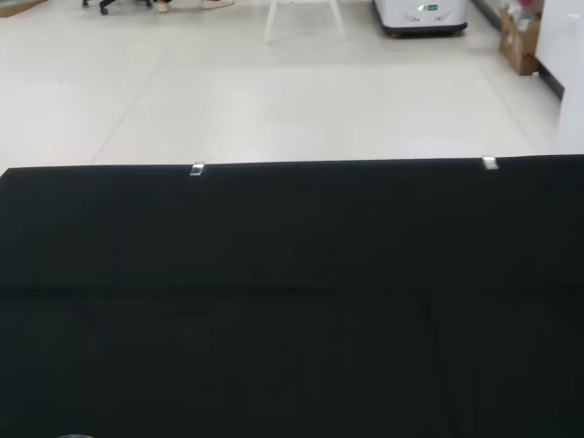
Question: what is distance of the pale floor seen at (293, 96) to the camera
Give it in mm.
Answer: 2859

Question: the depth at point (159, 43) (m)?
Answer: 3.579

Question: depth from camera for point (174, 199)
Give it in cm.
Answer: 90.6

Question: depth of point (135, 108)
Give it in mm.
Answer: 2778

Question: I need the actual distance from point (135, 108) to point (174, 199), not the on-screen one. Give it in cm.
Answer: 201.9

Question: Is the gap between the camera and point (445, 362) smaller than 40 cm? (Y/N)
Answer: N

